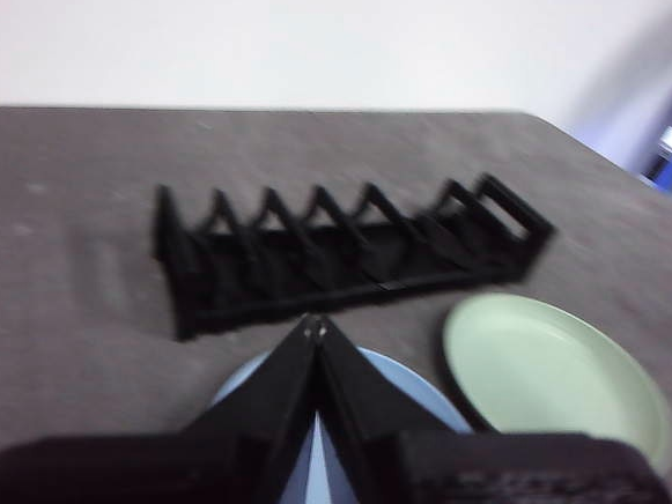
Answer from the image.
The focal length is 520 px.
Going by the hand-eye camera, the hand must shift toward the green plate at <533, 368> down.
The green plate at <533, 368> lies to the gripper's right.
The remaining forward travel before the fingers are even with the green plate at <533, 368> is 29.9 cm.
